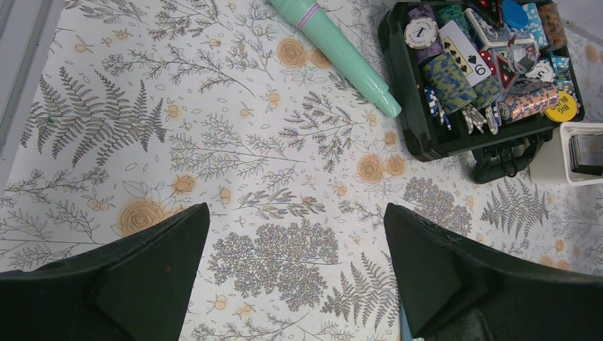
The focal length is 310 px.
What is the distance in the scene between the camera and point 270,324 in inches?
13.58

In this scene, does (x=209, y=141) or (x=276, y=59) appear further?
(x=276, y=59)

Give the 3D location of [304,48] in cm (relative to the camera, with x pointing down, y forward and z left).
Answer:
(-16.3, 39.6, -0.2)

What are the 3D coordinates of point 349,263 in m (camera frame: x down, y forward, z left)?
(0.114, 0.385, -0.059)

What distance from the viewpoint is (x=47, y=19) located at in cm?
30.6

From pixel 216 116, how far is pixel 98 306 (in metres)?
0.302

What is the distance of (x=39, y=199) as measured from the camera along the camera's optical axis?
0.286 metres

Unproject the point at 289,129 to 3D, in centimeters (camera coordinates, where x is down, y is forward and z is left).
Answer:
(-5.4, 37.7, 1.6)

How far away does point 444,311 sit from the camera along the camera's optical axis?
8.9cm

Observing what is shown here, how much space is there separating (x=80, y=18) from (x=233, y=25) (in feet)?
0.517

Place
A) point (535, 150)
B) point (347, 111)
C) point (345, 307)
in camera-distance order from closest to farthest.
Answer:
point (345, 307), point (347, 111), point (535, 150)

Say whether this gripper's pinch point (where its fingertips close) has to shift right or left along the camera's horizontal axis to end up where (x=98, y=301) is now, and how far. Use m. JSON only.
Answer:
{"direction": "left", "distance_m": 0.044}

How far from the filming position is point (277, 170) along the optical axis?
367mm

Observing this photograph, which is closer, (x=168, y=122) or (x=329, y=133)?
(x=168, y=122)

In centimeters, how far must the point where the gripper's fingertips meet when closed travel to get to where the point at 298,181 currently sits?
22.5

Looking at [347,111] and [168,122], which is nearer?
[168,122]

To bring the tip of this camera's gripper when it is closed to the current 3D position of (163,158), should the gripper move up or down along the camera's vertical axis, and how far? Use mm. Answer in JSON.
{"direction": "up", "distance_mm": 36}

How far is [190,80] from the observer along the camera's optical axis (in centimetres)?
34.4

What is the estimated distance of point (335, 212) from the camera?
386 mm

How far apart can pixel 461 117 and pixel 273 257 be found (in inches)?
11.88

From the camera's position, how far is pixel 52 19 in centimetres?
30.7

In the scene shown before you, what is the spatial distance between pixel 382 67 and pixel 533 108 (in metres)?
0.218

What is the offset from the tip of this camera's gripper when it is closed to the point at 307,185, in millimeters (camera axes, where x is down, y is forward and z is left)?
(-4, 228, -8)

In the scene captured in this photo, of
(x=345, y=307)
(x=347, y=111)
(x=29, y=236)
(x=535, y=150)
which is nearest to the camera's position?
(x=29, y=236)

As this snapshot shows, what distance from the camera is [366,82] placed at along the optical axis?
0.391 m

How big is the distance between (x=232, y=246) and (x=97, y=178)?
0.153 m

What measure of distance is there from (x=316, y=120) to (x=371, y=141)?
0.082 metres
